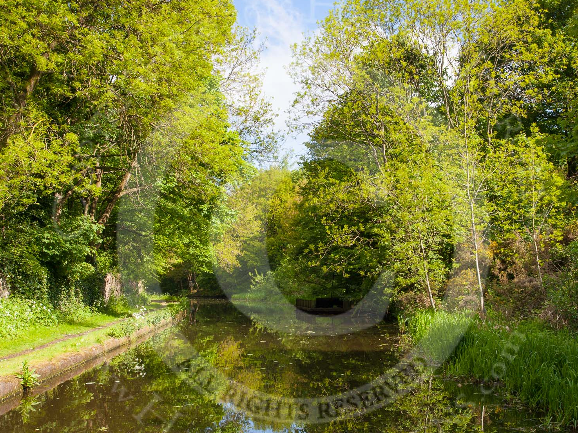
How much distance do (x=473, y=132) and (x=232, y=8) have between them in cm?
906

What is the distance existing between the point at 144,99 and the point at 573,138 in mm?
10645

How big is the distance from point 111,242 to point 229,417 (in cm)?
1458

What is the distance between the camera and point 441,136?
1102cm

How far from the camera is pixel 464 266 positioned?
1439cm

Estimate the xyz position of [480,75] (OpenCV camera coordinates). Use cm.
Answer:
(485, -355, 1117)

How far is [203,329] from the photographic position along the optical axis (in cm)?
1734

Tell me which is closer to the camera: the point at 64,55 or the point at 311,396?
the point at 311,396

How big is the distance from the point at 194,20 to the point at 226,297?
33.4m

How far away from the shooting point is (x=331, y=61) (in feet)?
45.0

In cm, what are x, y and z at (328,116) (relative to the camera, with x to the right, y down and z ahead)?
(128, -322, 1440)

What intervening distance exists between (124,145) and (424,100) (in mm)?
9308

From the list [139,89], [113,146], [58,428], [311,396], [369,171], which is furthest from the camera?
[369,171]

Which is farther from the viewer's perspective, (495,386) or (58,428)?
(495,386)

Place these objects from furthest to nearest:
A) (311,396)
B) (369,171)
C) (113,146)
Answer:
(369,171) → (113,146) → (311,396)

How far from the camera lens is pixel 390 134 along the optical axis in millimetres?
13054

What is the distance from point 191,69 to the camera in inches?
535

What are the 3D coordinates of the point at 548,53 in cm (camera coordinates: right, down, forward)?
(719, -450, 1220)

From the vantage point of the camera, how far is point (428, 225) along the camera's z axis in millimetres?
11731

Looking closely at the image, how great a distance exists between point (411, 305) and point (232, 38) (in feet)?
36.6

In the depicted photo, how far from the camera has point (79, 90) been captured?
11962 millimetres

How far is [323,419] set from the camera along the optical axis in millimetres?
5979

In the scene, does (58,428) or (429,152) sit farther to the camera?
(429,152)
